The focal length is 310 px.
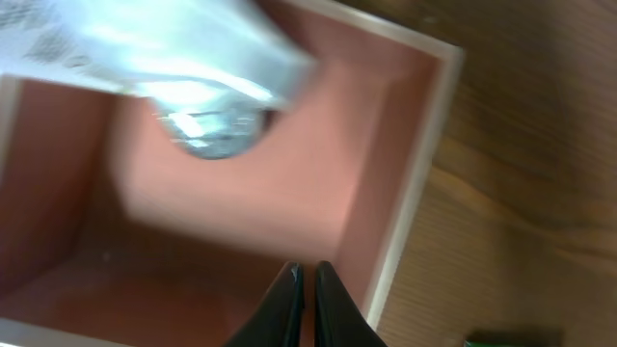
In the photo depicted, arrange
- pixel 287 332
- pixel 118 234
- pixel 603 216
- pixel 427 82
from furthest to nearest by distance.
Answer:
pixel 603 216, pixel 118 234, pixel 427 82, pixel 287 332

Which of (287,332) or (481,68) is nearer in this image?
(287,332)

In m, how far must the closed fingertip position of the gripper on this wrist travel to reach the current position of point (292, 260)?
0.153

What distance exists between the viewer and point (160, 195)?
0.229m

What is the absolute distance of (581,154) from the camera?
26.1 centimetres

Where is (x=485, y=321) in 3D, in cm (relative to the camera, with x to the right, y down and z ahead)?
(15.6, 13.0, 26.9)

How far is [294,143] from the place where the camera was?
0.768ft

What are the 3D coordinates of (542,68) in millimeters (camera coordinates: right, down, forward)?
(191, -83, 249)

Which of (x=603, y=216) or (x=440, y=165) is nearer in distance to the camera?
(x=440, y=165)

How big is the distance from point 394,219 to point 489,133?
0.470ft

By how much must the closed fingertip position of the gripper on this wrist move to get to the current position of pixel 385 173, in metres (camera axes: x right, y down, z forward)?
(0.050, -0.034, 0.103)

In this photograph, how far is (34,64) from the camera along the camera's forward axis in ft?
0.339

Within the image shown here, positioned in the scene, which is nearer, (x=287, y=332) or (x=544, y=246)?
(x=287, y=332)

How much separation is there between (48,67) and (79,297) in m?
0.160

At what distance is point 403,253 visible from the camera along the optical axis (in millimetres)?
255

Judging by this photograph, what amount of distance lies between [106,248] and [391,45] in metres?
0.236

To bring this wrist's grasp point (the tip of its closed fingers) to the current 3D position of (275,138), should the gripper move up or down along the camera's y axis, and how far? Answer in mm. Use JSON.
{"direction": "up", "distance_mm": 60}

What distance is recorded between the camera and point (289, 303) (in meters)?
0.071

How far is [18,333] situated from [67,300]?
32 millimetres

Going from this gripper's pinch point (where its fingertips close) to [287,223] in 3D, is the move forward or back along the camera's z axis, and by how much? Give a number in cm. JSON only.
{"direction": "forward", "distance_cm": 14.6}

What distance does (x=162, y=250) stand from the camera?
0.765 ft

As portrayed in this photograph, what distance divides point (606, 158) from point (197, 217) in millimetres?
342

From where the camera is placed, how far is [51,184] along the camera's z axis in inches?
7.30

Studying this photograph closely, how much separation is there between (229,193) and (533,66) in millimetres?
260

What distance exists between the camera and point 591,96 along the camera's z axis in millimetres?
256

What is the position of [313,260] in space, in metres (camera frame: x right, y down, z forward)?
(0.006, 0.070, 0.246)

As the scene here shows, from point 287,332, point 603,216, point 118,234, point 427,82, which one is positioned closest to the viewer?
point 287,332
